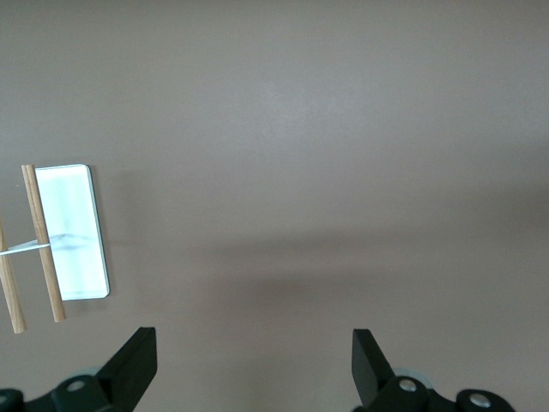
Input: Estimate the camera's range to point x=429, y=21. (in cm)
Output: About 51 cm
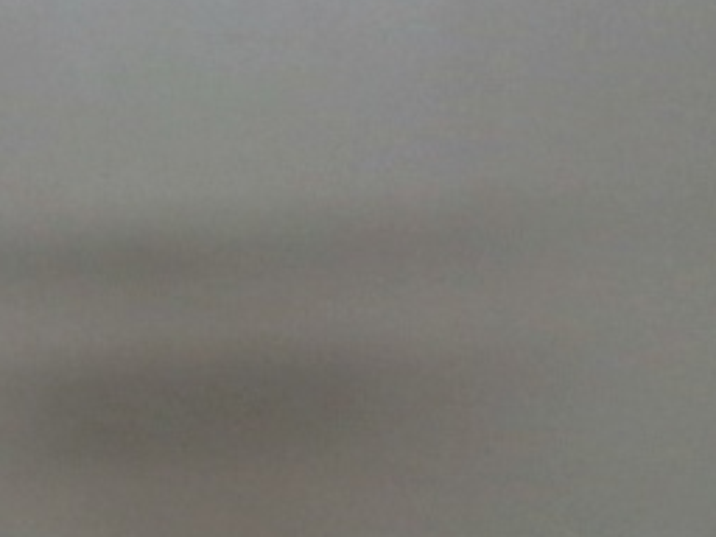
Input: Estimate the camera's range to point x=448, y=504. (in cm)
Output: About 61 cm
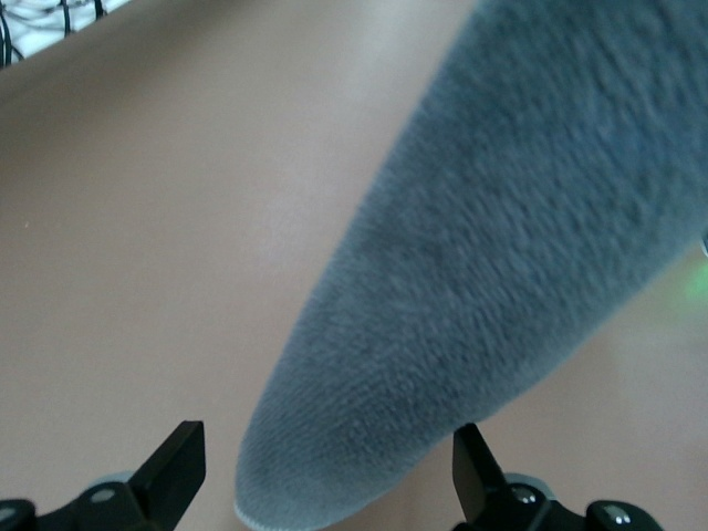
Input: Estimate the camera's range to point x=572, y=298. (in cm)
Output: About 11 cm
